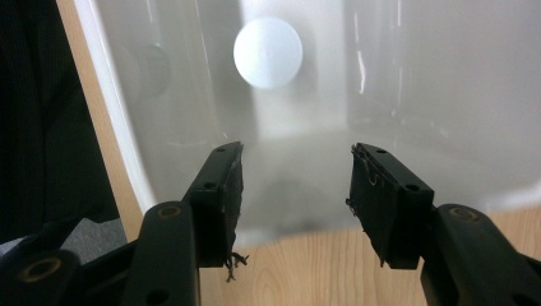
From this vantage point, how far off is the box @ (414, 77)?
Answer: about 218mm
Looking at this photo, what's the depth of the surface at (35, 200)?
Answer: about 271mm
Quick one: depth of the surface at (327, 101)?
Answer: about 227mm
